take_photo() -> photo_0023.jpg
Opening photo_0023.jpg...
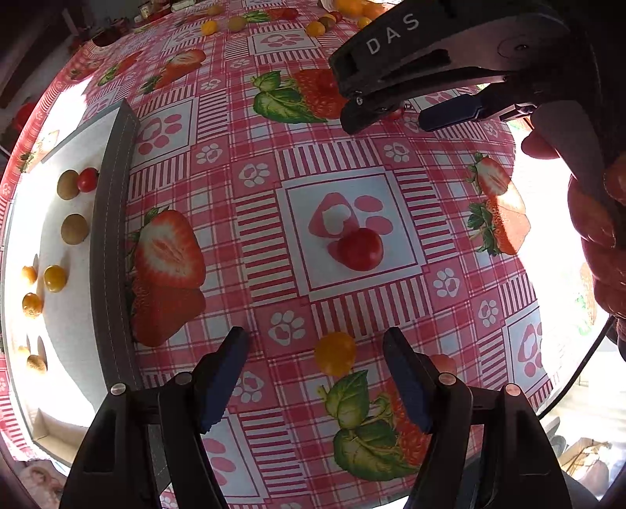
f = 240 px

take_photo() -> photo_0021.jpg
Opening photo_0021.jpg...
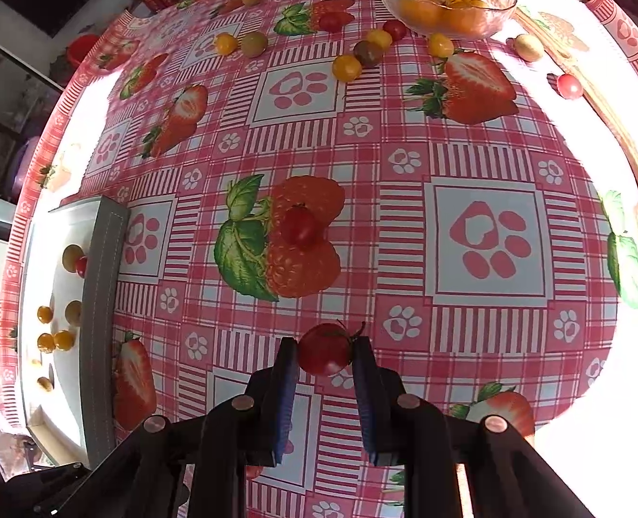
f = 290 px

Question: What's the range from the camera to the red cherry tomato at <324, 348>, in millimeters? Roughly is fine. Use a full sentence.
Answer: The distance between the lens and the red cherry tomato at <324, 348> is 117 millimeters.

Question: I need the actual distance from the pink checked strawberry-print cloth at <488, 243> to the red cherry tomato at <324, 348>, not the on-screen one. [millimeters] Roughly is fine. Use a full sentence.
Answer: The distance from the pink checked strawberry-print cloth at <488, 243> to the red cherry tomato at <324, 348> is 104 millimeters.

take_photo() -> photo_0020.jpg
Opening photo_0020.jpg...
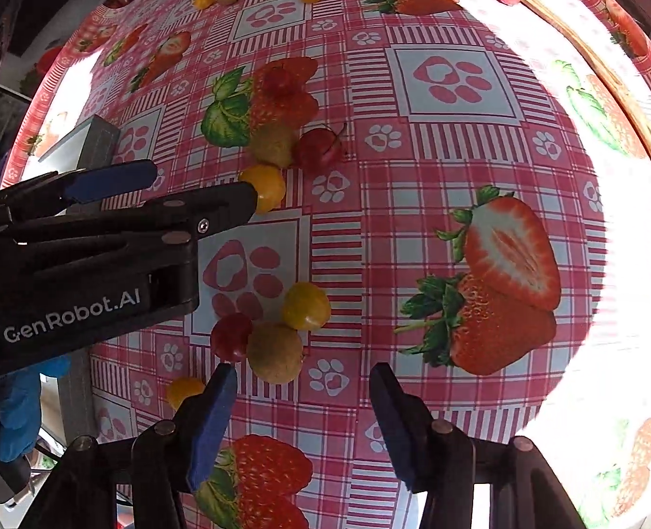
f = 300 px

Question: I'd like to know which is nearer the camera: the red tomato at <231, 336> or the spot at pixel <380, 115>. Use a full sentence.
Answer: Out of the red tomato at <231, 336> and the spot at pixel <380, 115>, closest to the camera is the red tomato at <231, 336>.

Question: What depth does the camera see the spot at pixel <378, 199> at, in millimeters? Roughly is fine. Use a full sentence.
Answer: Measured from the camera, the spot at pixel <378, 199> is 142 millimeters away.

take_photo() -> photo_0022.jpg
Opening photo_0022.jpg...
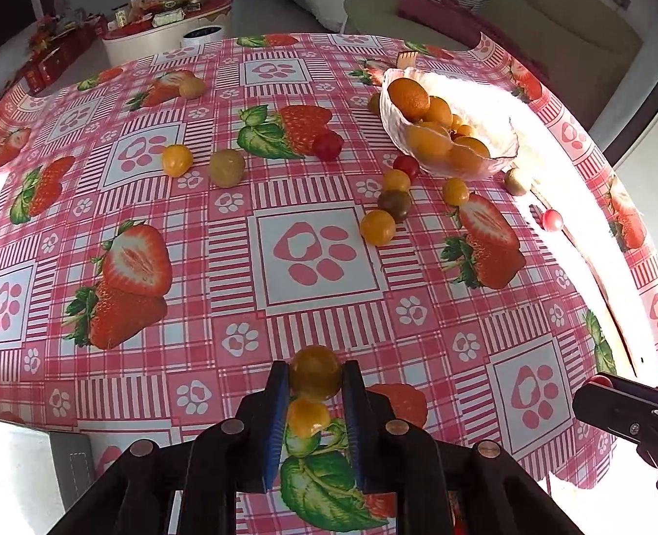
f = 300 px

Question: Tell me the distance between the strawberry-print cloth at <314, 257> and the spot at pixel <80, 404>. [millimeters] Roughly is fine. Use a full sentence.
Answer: Measured point to point, the strawberry-print cloth at <314, 257> and the spot at pixel <80, 404> are 172 millimeters apart.

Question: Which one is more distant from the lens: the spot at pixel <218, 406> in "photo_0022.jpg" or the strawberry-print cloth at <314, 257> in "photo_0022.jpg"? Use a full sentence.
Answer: For the spot at pixel <218, 406> in "photo_0022.jpg" versus the strawberry-print cloth at <314, 257> in "photo_0022.jpg", the deeper object is the strawberry-print cloth at <314, 257> in "photo_0022.jpg".

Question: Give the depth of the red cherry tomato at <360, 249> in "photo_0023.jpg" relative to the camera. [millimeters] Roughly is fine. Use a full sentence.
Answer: Along the camera's viewing axis, the red cherry tomato at <360, 249> in "photo_0023.jpg" is 117 millimeters out.

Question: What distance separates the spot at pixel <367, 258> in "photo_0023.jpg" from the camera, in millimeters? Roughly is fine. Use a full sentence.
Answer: The distance from the camera to the spot at pixel <367, 258> in "photo_0023.jpg" is 116 millimeters.

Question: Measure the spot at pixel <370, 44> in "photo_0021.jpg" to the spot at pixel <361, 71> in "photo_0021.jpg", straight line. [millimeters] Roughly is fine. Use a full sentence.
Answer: The distance from the spot at pixel <370, 44> in "photo_0021.jpg" to the spot at pixel <361, 71> in "photo_0021.jpg" is 24 millimeters.

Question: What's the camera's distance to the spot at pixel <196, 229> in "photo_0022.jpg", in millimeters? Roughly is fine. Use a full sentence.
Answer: The spot at pixel <196, 229> in "photo_0022.jpg" appears at a camera distance of 179 millimeters.

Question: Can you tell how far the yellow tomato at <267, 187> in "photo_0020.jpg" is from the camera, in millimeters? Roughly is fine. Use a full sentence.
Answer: The distance between the lens and the yellow tomato at <267, 187> in "photo_0020.jpg" is 138 millimeters.

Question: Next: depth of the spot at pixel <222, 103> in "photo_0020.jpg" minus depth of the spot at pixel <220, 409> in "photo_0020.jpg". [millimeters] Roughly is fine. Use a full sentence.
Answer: The spot at pixel <222, 103> in "photo_0020.jpg" is farther from the camera than the spot at pixel <220, 409> in "photo_0020.jpg" by 97 millimeters.

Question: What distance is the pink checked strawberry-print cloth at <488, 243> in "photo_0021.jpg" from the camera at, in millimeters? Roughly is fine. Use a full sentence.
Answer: The camera sees the pink checked strawberry-print cloth at <488, 243> in "photo_0021.jpg" at a depth of 142 millimeters.

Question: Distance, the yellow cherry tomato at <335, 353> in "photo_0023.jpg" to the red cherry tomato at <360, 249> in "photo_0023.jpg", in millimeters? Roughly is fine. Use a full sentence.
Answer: The actual distance between the yellow cherry tomato at <335, 353> in "photo_0023.jpg" and the red cherry tomato at <360, 249> in "photo_0023.jpg" is close to 52 millimeters.

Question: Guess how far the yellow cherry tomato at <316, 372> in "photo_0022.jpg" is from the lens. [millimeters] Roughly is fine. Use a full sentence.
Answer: The distance between the lens and the yellow cherry tomato at <316, 372> in "photo_0022.jpg" is 111 millimeters.

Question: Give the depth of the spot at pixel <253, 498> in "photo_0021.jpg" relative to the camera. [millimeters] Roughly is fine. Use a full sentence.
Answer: The distance between the lens and the spot at pixel <253, 498> in "photo_0021.jpg" is 142 millimeters.

